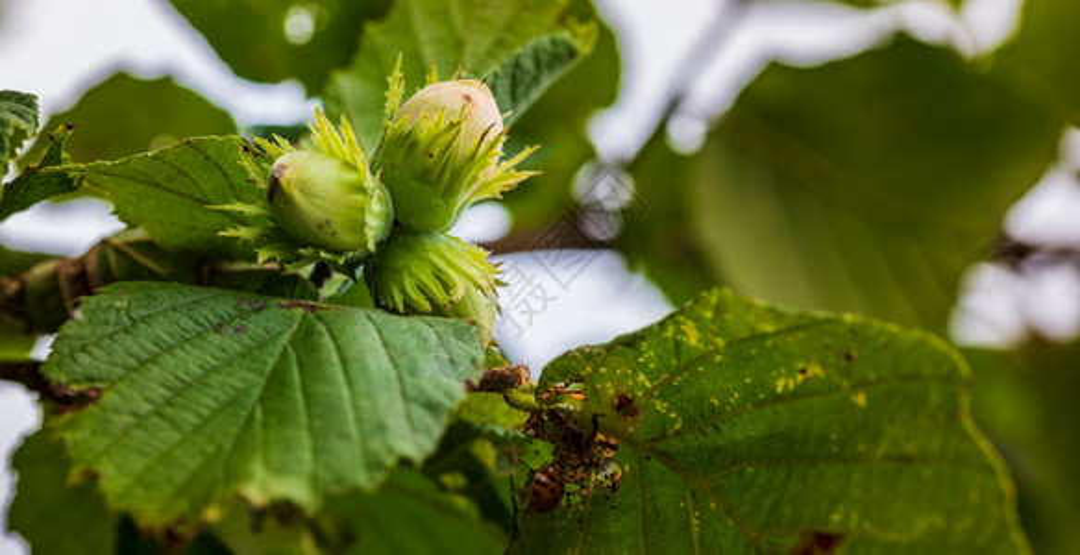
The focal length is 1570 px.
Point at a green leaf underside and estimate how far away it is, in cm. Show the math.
Pixel: (248, 394)
Opposite edges: (52, 380), (478, 369)
Size in pixels = √((478 - 52)² + (380 - 369)²) = 426 px
True size ≈ 6.0 cm
Distance = focal length · true size / size in pixels = 1570 · 6.0 / 426 = 22.1 cm
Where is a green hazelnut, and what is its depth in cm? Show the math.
Pixel: (444, 154)
Opposite edges: (402, 222), (487, 87)
Size in pixels = √((487 - 402)² + (222 - 87)²) = 160 px
True size ≈ 2.5 cm
Distance = focal length · true size / size in pixels = 1570 · 2.5 / 160 = 24.5 cm
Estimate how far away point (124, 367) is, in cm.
22.3
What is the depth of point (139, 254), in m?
0.28
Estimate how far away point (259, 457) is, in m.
0.21
